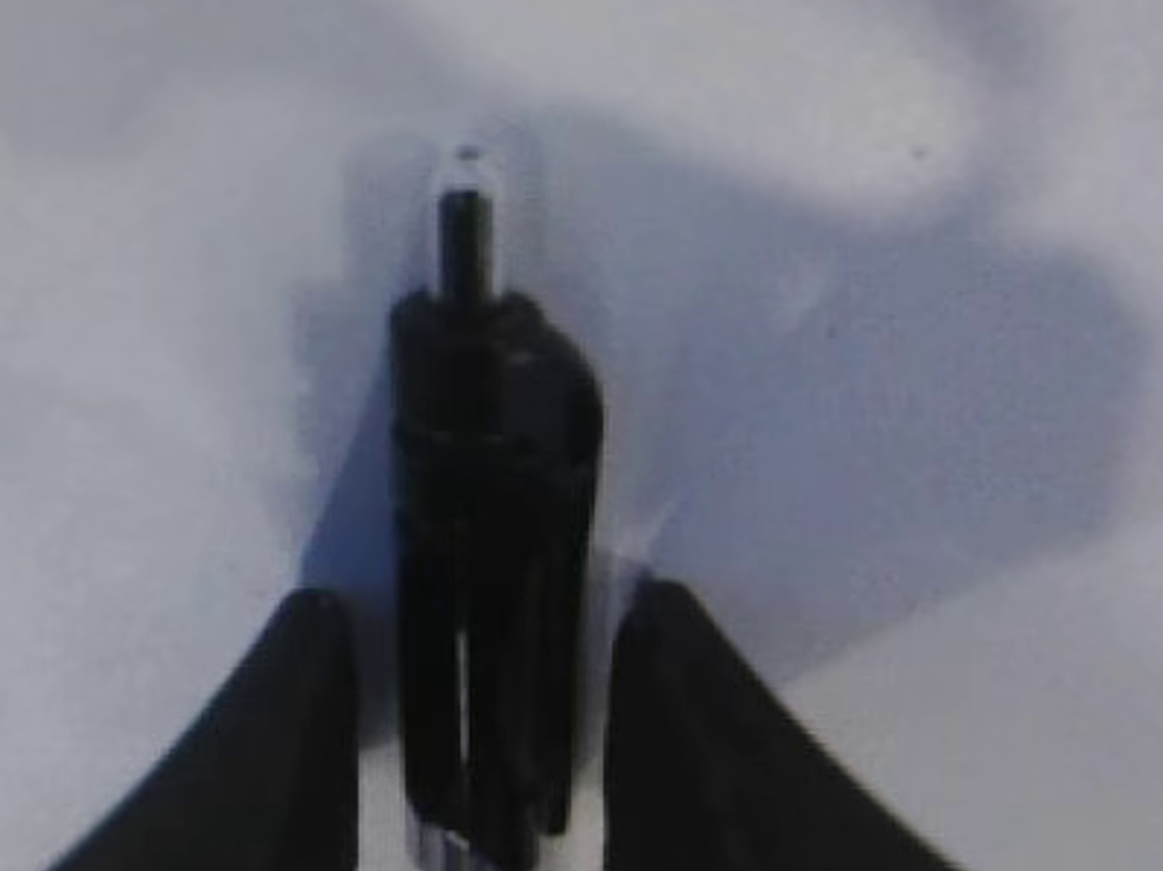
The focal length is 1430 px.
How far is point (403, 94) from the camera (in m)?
0.10
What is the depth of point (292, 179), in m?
0.11
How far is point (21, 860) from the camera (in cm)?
13.2
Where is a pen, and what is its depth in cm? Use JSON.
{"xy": [494, 391], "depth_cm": 10.3}
